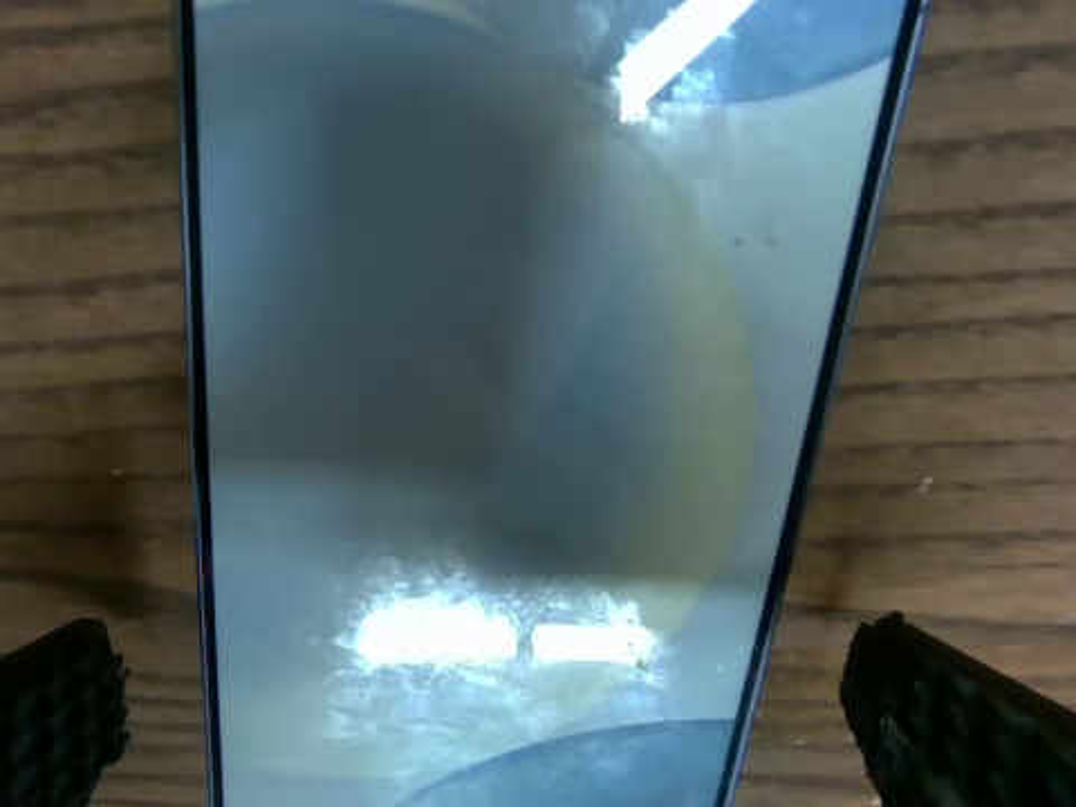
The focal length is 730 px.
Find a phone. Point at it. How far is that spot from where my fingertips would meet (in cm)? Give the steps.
Where the fingertips would meet: at (461, 662), depth ≈ 9.5 cm
Phone: at (534, 193), depth ≈ 8.4 cm
Ahead = object depth − fingertip depth = 8.4 − 9.5 = -1.1 cm
Right of the fingertips ≈ 0.9 cm
Down from the fingertips ≈ -5.8 cm
Straight-line distance = √(ahead² + right² + down²) = √((-1.1)² + 0.9² + (-5.8)²) = 6.0 cm
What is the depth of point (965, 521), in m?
0.101
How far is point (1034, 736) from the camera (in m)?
0.068
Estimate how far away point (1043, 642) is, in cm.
10.7
